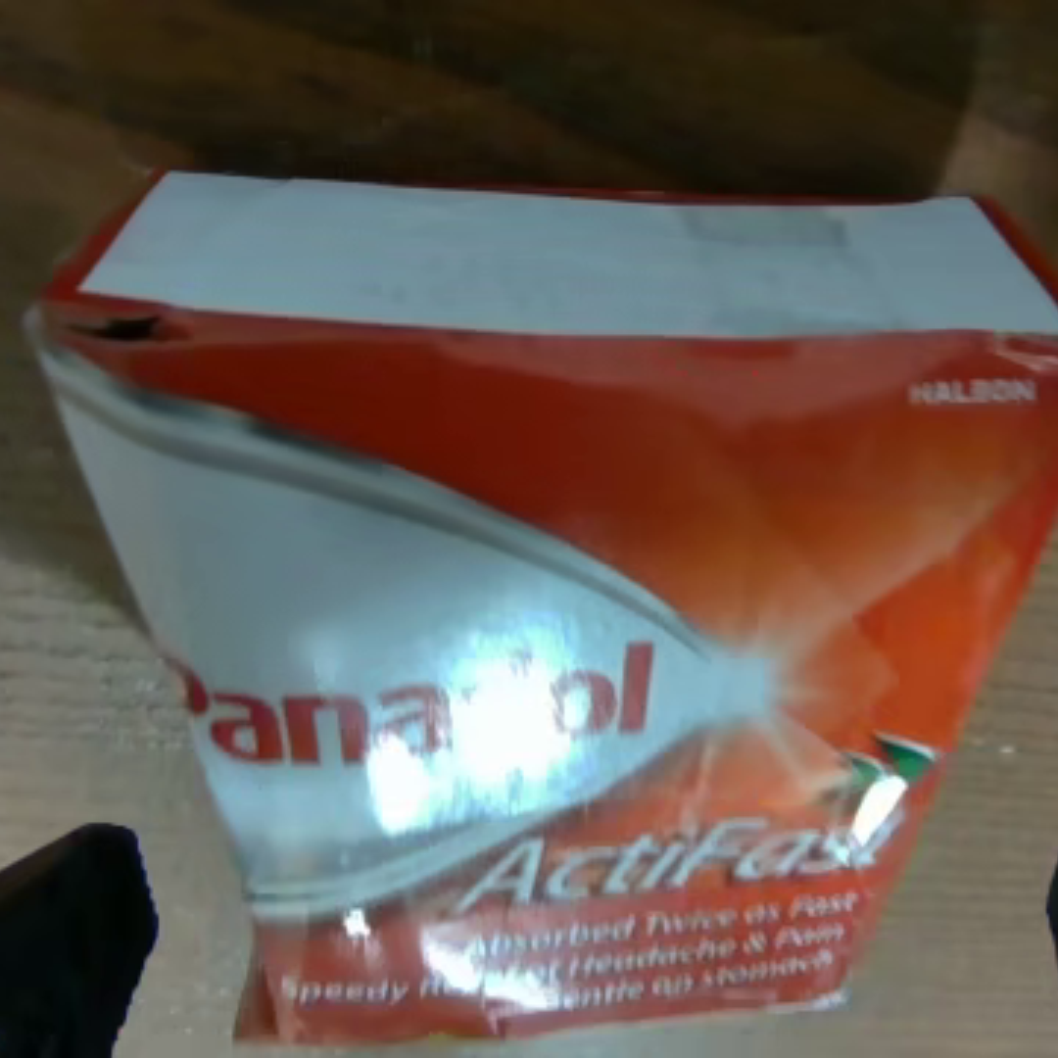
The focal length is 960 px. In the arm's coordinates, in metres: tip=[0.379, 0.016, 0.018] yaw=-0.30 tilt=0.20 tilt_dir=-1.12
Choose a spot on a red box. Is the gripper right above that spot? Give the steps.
Red box: pixel (571, 589)
Where the gripper would land: (569, 867)
Error right in the picture ~ -0.001 m
Error up in the picture ~ 0.041 m
Picture right, in the arm's axes = (cos(yaw), sin(yaw)) = (cos(-0.30), sin(-0.30)) = (0.955, -0.296)
Picture up, in the arm's axes = (-sin(yaw), cos(yaw)) = (0.296, 0.955)
Move = error right * picture right + error up * picture up = -0.001 * (0.955, -0.296) + 0.041 * (0.296, 0.955) = (0.011, 0.039) m
New position = tip + move = (0.379, 0.016) + (0.011, 0.039) = (0.390, 0.055) m
Length of the move = sqrt(0.011**2 + 0.039**2) = 0.041 m
Lined up (within 0.02 m)? 0.041 >= 0.02, so no
